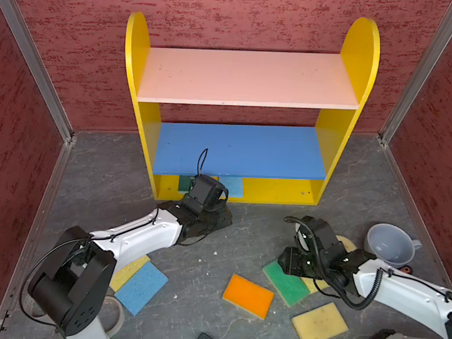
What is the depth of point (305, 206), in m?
1.041
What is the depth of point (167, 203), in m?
0.677
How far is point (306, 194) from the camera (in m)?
1.058
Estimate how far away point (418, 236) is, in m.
0.989
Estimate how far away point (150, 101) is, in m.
0.750
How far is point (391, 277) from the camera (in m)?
0.565
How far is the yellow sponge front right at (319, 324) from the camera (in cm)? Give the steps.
True size ≈ 11.7 cm
Opposite edges: (297, 333), (341, 316)
Size in pixels = sqrt((341 - 297)^2 + (333 - 316)^2) = 47 px
Focal length ≈ 330 px
Depth = focal length * true size / size in pixels = 330 * 11.7 / 47 = 82.1 cm
